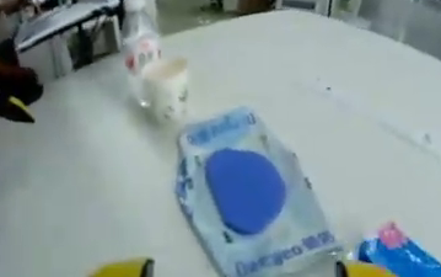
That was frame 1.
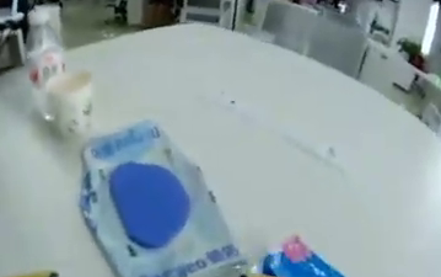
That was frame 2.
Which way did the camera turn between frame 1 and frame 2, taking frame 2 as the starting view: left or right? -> Left.
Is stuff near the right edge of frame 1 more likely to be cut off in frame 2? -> No.
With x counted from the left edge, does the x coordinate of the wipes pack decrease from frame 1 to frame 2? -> Yes.
